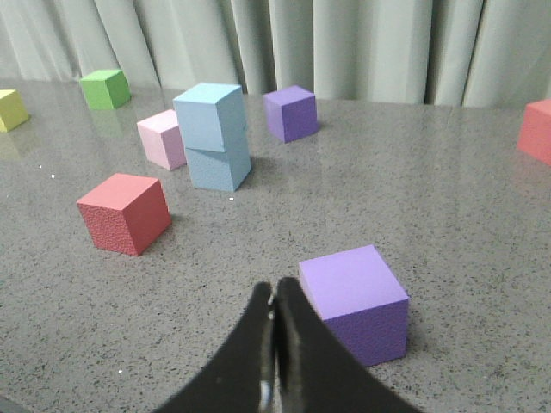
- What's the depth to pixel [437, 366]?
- 12.1 in
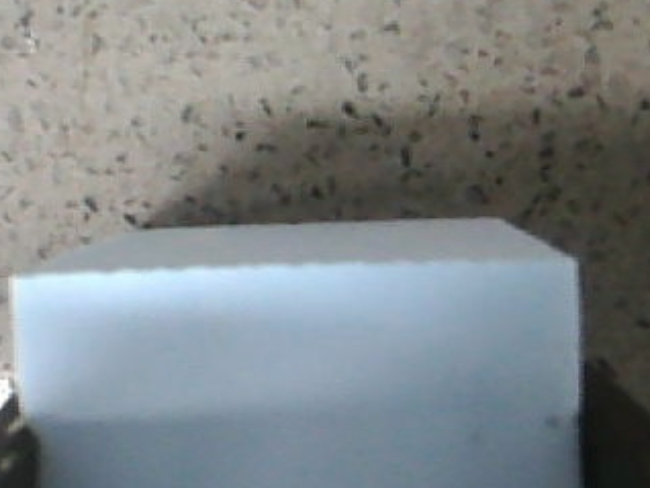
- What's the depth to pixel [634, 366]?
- 6.5 in
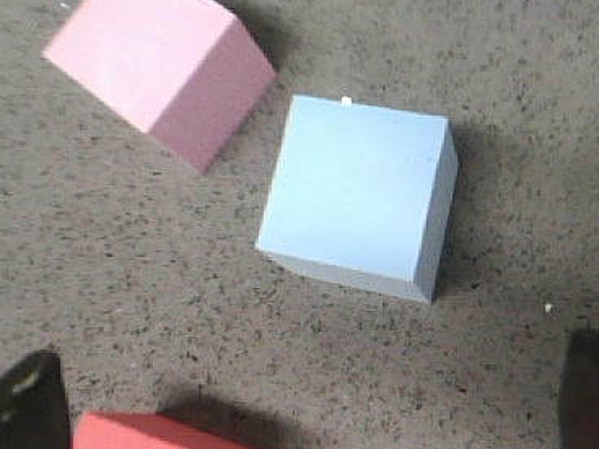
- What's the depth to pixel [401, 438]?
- 12.6 in
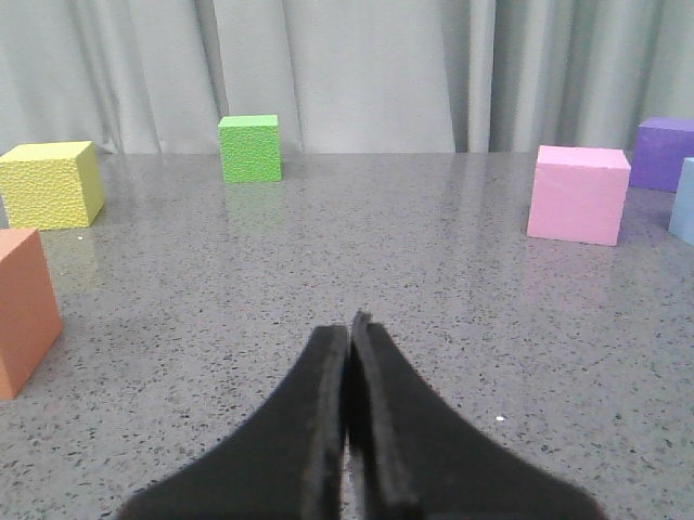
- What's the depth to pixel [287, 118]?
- 26.5 in
